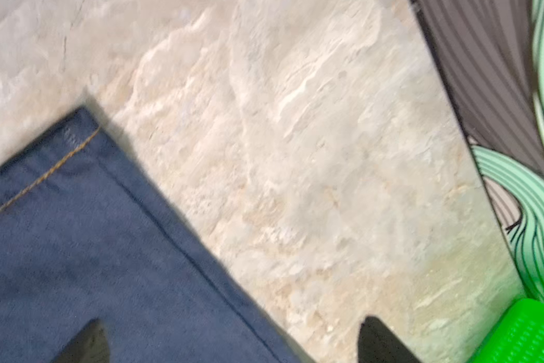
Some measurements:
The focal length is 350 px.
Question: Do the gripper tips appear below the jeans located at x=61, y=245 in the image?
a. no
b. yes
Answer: b

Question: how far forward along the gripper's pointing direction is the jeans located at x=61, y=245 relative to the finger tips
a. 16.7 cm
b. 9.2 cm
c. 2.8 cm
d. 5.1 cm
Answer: b

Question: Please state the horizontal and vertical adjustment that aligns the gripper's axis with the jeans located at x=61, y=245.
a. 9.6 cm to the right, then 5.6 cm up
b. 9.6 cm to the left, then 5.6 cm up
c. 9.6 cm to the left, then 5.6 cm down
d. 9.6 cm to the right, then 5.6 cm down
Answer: c

